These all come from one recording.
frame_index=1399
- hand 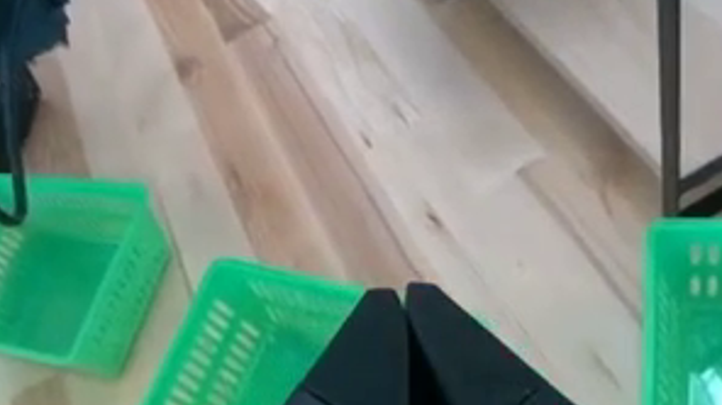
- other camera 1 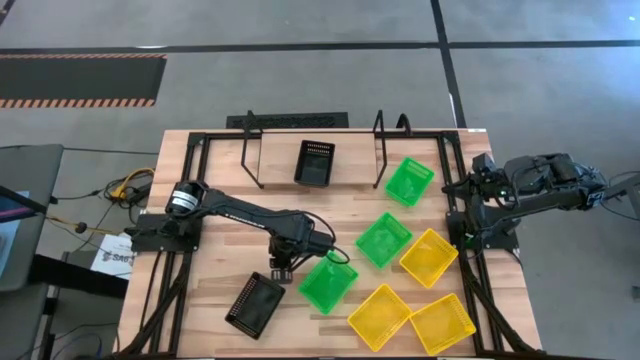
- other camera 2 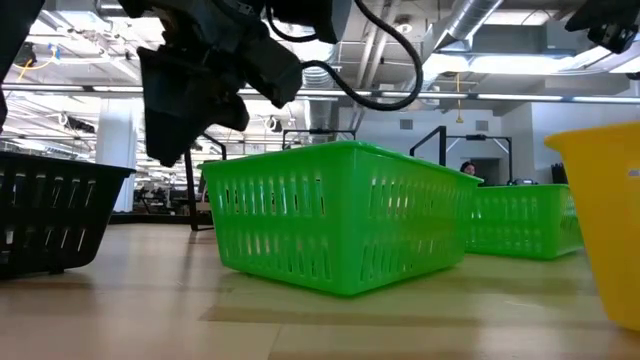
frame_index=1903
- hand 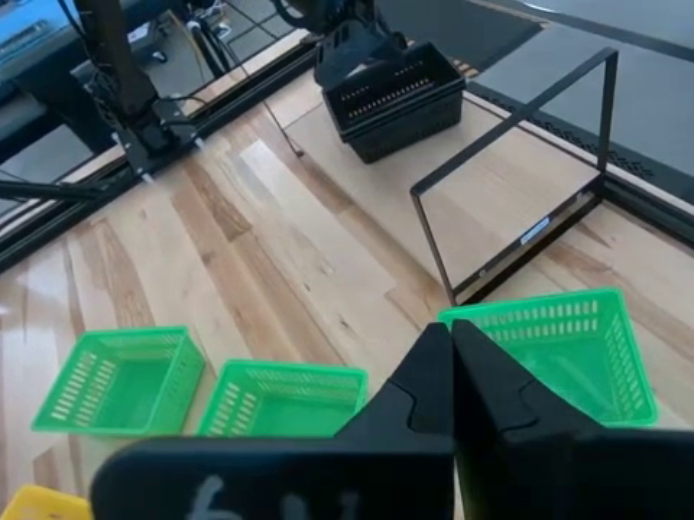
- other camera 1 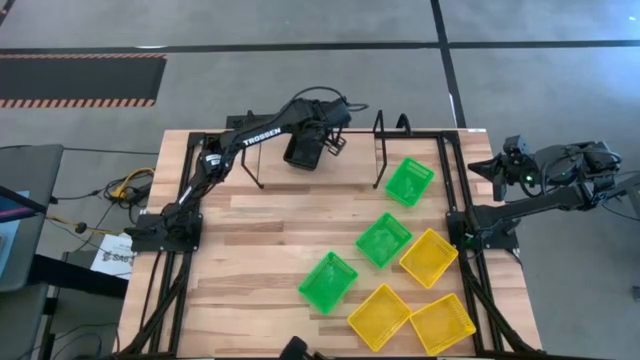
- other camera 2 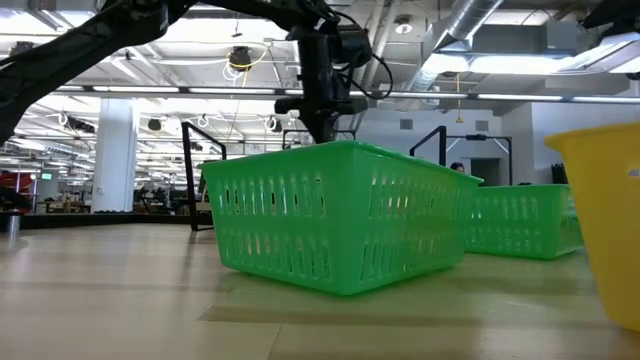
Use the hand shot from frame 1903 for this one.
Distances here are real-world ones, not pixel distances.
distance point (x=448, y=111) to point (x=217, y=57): 1.352 m
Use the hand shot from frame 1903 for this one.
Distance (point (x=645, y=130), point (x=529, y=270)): 1.473 m
